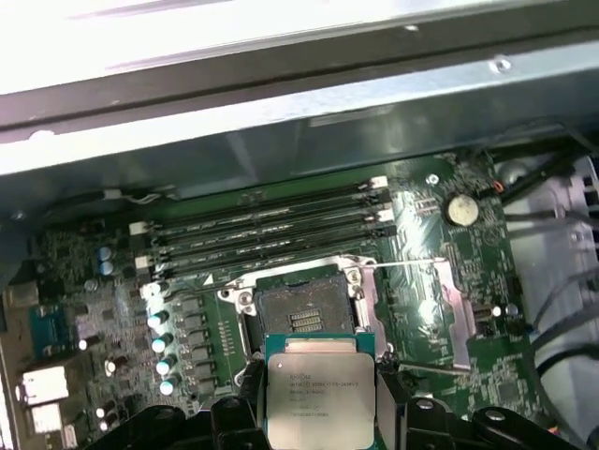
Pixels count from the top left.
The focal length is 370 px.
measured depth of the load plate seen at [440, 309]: 0.24 meters
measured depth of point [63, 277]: 0.23 meters
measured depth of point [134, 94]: 0.09 meters
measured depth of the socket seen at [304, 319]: 0.24 meters
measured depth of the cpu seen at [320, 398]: 0.15 meters
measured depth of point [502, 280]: 0.25 meters
